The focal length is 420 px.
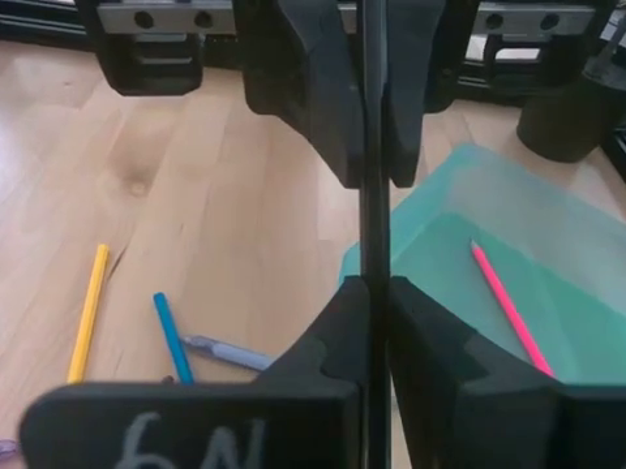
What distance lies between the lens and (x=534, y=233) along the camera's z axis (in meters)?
0.358

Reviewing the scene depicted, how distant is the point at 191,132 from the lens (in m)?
0.416

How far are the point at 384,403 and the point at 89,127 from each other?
16.00 inches

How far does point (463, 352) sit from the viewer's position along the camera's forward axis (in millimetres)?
67

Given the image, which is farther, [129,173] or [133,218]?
[129,173]

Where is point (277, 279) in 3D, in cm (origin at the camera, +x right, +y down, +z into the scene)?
(-2.6, 3.3, 31.7)

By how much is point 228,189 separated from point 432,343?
320 millimetres

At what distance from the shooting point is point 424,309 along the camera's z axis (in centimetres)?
8.5

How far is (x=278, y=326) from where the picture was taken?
0.292 metres

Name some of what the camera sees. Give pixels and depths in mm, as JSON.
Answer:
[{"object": "dark pencil", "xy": [371, 170], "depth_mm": 102}]

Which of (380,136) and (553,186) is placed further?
(553,186)

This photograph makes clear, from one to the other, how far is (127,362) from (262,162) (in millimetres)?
211

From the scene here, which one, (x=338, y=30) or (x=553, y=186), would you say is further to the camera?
(x=553, y=186)

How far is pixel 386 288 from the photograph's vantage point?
98 mm

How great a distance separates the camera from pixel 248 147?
411 mm

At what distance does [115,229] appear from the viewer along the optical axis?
328 millimetres

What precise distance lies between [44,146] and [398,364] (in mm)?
399

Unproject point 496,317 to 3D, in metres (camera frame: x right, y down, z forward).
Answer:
(0.140, 0.063, 0.318)
